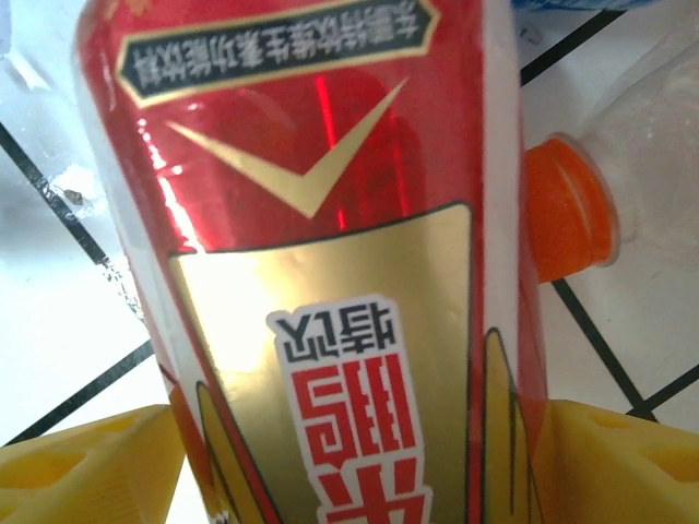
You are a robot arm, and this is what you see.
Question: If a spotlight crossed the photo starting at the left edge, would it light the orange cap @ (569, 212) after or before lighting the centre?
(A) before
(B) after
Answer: (B) after

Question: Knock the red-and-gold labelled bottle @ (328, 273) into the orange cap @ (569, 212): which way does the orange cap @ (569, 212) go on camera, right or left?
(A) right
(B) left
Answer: (A) right

